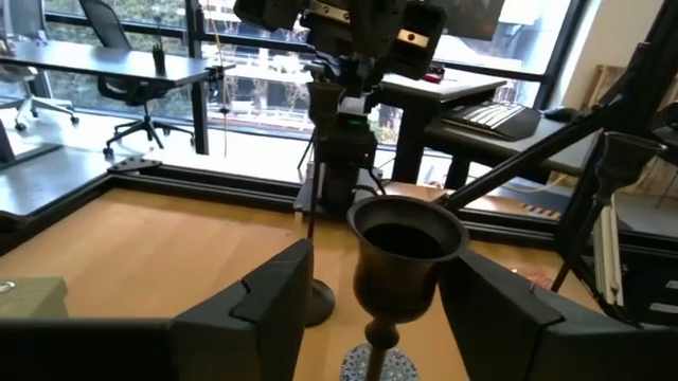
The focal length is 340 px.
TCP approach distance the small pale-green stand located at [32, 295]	5.3cm
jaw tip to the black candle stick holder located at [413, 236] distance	1.4cm
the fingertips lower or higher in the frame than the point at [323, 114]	lower
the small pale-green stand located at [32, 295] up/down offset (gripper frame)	5.6cm down
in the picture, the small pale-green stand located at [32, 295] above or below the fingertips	below
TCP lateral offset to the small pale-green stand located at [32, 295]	17.3cm left
